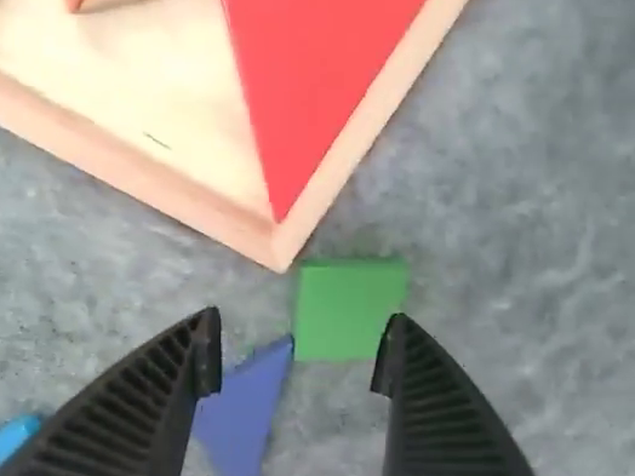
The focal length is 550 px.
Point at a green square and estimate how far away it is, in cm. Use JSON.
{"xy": [349, 307], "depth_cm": 18.1}
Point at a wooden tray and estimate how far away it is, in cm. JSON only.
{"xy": [93, 160], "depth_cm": 15.9}
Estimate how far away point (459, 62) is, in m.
0.161
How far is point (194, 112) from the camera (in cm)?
16.2
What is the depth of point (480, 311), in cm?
19.1
